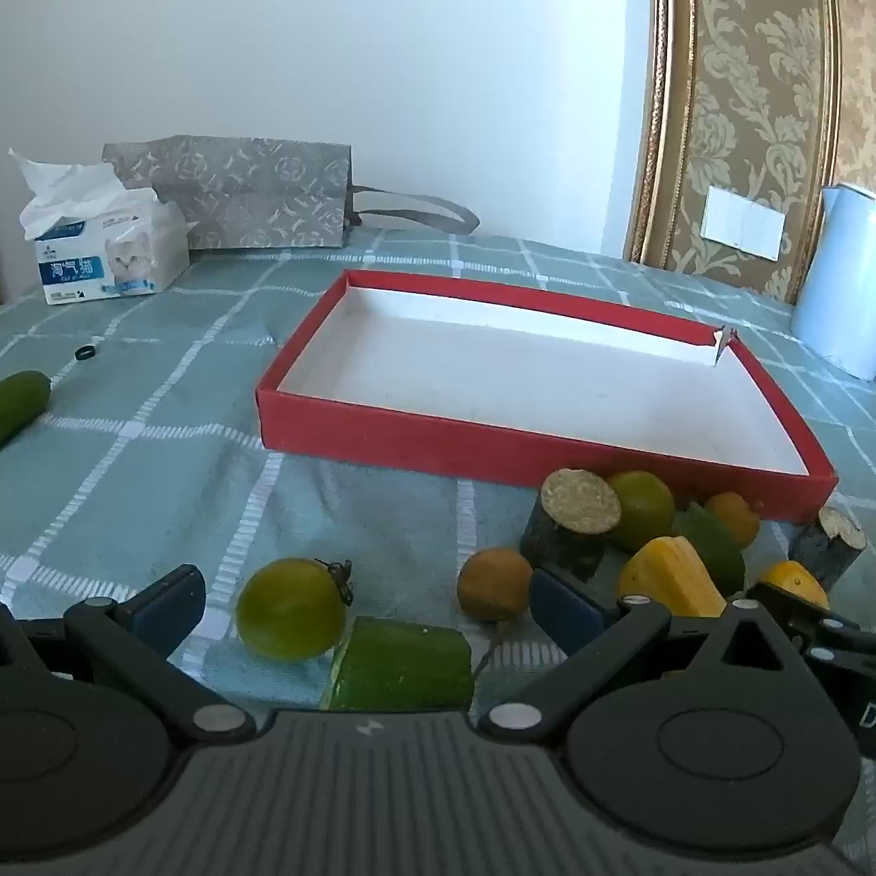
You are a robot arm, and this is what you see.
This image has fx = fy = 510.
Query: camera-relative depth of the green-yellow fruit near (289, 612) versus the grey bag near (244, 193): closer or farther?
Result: Closer.
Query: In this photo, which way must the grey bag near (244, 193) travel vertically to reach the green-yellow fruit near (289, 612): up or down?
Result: Down.
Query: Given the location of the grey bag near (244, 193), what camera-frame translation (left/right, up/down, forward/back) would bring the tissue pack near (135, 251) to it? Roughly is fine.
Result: Right by 7 centimeters, up by 10 centimeters and forward by 9 centimeters.
